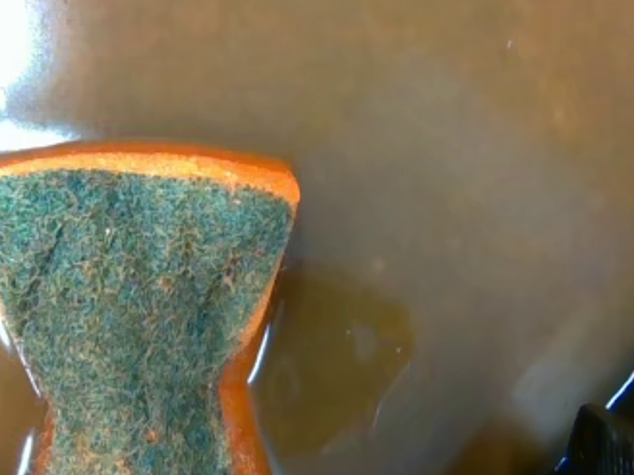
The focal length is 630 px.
- Is the sponge seen at [132, 234] within a radius of 0.9 inches around the gripper fingertips?
- No
